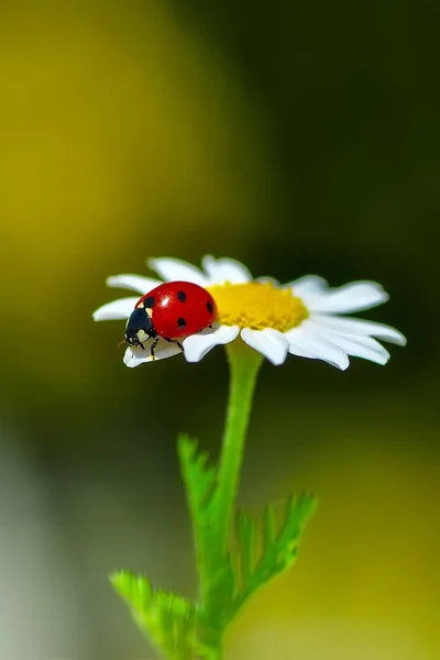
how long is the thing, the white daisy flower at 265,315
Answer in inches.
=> 1in
